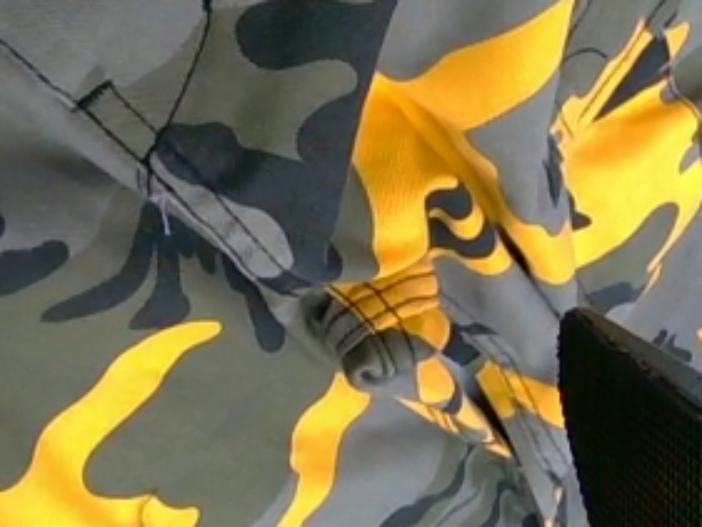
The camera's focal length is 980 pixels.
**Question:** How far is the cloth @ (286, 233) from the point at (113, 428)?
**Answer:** 3.1 inches.

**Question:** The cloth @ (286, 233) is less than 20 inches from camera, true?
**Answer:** Yes.

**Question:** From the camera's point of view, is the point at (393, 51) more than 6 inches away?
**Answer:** Yes.

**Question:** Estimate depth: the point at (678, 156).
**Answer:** 15.4 inches.

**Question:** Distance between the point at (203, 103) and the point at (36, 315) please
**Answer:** 2.6 inches.

